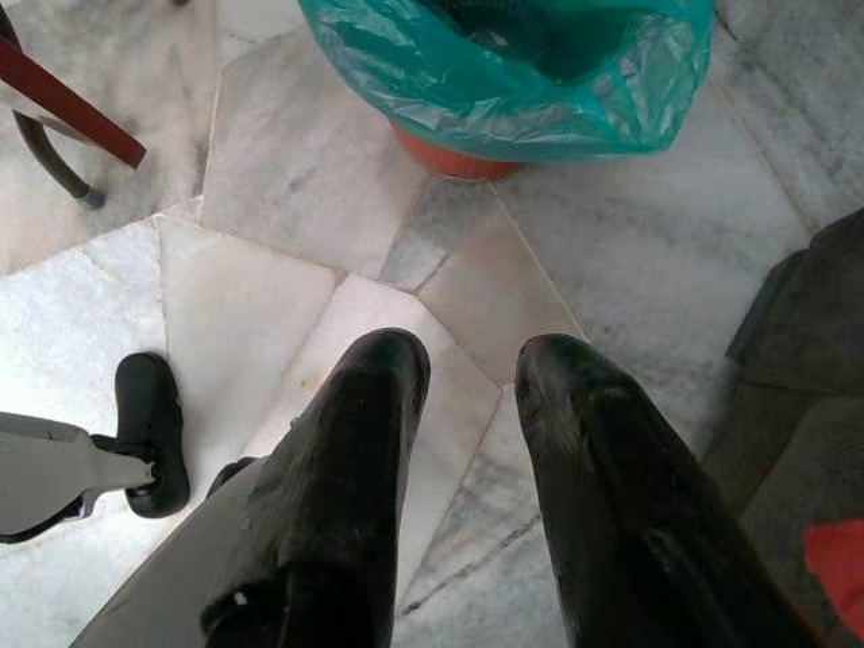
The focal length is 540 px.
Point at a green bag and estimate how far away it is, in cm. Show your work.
Position in the image: (496, 80)
Opposite edges: (347, 81), (701, 81)
Apparent span = 701 - 347 = 354 px
Physical span ≈ 22.9 cm
Distance = focal length × physical span / apparent span = 540 × 22.9 / 354 = 34.9 cm
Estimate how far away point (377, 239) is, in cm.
64.0
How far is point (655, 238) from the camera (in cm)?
63.8
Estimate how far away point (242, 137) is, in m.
0.64
